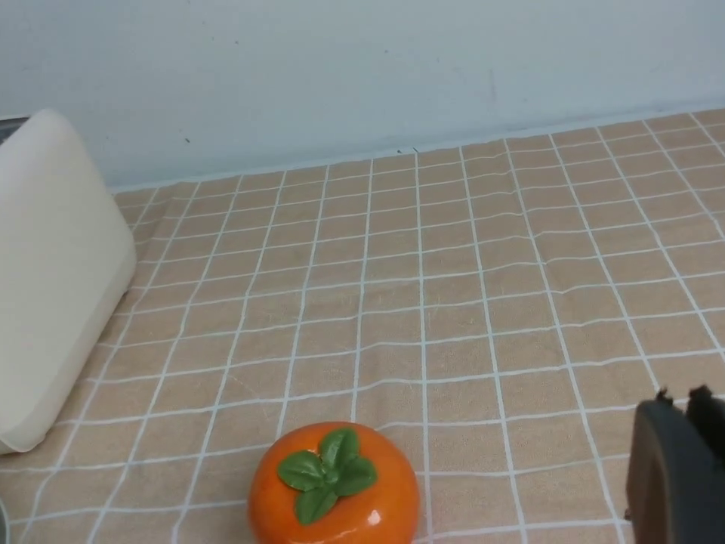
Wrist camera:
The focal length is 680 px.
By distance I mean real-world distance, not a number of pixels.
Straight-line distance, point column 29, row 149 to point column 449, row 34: 15.5 inches.
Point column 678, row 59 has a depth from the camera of 26.6 inches.
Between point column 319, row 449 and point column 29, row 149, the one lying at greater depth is point column 29, row 149.
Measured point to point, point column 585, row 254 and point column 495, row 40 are 10.3 inches apart.
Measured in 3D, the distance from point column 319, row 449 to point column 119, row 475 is 6.5 inches.
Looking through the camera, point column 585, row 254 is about 21.0 inches away.
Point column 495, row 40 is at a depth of 26.6 inches.
